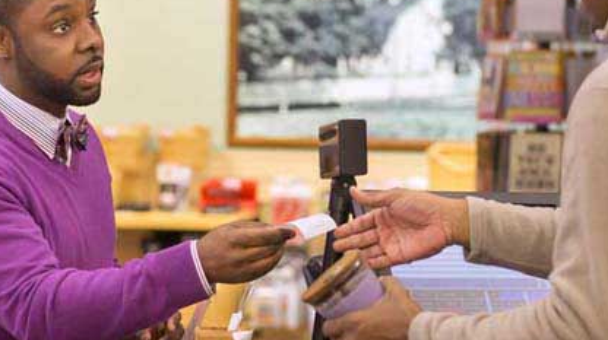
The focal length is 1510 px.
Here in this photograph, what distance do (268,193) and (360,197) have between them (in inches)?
226

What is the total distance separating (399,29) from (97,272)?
612 cm

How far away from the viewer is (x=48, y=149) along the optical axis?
2.93m

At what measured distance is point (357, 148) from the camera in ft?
8.77

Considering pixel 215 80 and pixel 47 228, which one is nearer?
pixel 47 228

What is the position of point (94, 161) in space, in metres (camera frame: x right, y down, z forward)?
(-0.43, -0.02, 3.09)

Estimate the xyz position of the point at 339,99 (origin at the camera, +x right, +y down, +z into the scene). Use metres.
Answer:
(0.21, -0.40, 8.69)

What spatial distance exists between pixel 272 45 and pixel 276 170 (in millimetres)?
715

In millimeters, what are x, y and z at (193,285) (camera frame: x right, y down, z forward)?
(-190, 199, 2606)

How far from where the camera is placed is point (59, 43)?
299 cm

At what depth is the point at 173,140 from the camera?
8362 mm

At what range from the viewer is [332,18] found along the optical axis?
8.68 meters

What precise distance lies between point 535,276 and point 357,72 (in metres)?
5.98

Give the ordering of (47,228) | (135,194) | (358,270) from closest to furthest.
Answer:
1. (358,270)
2. (47,228)
3. (135,194)

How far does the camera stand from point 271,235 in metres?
2.59

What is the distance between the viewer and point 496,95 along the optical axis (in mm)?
5918

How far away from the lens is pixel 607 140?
1881mm

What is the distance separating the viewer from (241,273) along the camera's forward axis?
8.55 feet

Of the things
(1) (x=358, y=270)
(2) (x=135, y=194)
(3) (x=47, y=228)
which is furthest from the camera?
(2) (x=135, y=194)

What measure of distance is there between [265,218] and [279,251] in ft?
18.8

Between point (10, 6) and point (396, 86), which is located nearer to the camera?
point (10, 6)

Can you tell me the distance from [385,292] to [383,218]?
37cm

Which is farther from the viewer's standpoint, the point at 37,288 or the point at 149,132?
the point at 149,132
